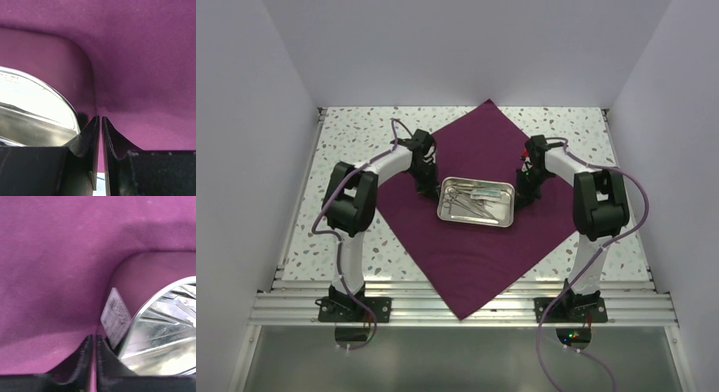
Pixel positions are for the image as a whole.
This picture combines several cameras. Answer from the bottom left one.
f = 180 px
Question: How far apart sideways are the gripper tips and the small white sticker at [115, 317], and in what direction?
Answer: That's 1.5 centimetres to the right.

